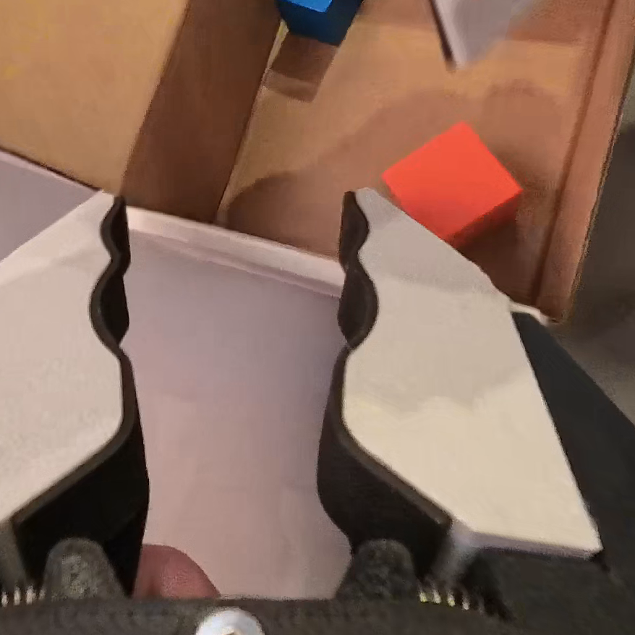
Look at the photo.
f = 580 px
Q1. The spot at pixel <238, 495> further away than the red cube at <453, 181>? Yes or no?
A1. Yes

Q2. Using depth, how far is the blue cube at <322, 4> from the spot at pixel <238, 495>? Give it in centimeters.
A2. 15.5 cm

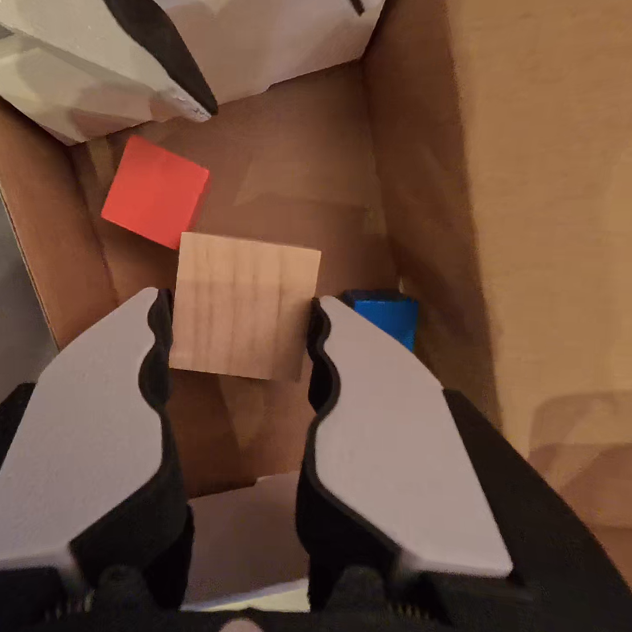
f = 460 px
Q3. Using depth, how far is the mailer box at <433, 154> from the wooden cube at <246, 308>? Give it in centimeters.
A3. 6.3 cm

